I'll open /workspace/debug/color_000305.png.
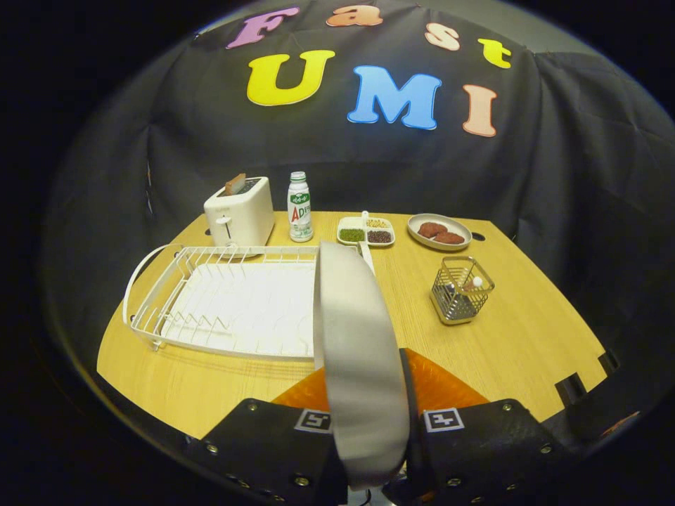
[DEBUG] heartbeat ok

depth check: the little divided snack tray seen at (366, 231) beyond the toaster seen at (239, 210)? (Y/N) Y
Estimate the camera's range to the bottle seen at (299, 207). It's 53.4 centimeters away.
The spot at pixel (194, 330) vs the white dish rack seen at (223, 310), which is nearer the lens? Looks like the spot at pixel (194, 330).
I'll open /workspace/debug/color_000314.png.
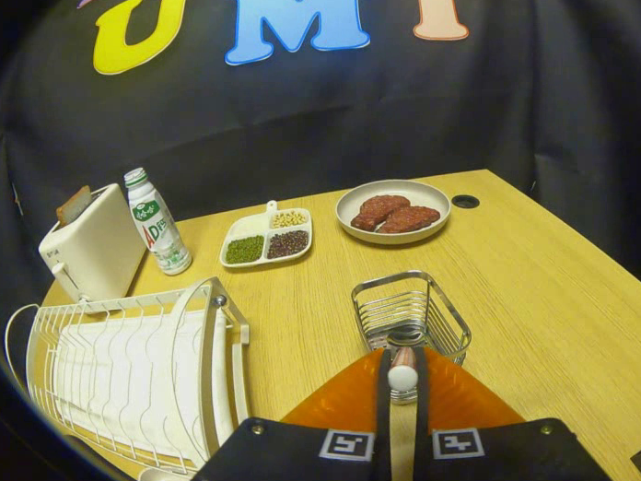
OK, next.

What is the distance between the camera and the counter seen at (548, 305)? The depth is 26.5 centimeters.
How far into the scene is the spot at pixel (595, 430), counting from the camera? The depth is 11.7 centimeters.
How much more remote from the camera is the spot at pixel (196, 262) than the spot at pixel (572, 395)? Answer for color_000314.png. 33.2 centimeters.
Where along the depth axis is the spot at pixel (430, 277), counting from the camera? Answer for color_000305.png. Roughly 46.3 centimeters.
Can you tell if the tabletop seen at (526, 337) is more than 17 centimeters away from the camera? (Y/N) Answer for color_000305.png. Y
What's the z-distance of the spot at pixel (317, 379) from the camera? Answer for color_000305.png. The camera is 10.1 centimeters from the spot at pixel (317, 379).
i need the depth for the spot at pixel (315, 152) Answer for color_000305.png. 74.5 centimeters, roughly.
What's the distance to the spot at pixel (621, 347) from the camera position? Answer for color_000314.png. The spot at pixel (621, 347) sits about 17.4 centimeters away.
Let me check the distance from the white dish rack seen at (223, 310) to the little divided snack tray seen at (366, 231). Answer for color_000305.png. Roughly 41.7 centimeters in a straight line.
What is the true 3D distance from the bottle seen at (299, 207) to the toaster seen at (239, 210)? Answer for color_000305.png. Approximately 14.8 centimeters.
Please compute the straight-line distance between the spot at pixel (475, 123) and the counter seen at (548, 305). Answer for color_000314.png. I get 67.6 centimeters.
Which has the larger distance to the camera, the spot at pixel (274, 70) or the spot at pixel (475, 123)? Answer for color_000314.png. The spot at pixel (475, 123), by depth.
